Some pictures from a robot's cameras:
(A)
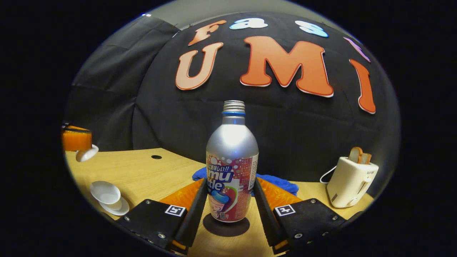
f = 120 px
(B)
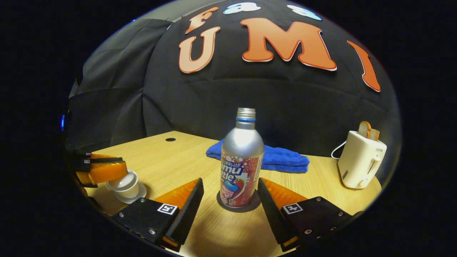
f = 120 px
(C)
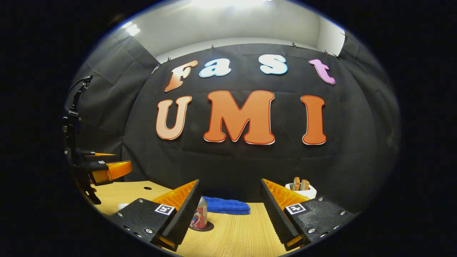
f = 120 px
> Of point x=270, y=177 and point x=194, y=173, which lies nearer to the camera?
Point x=270, y=177
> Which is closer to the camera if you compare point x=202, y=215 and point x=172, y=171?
Point x=202, y=215
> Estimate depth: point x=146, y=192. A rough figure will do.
43 cm
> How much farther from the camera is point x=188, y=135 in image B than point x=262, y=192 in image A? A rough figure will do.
49 cm
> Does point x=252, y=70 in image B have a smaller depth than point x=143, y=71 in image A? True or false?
True
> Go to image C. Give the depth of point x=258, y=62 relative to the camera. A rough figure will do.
59 cm
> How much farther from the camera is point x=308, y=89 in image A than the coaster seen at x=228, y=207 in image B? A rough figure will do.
12 cm
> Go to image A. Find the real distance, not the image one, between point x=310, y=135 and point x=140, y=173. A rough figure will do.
57 cm
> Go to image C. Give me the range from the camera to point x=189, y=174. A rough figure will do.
54 cm
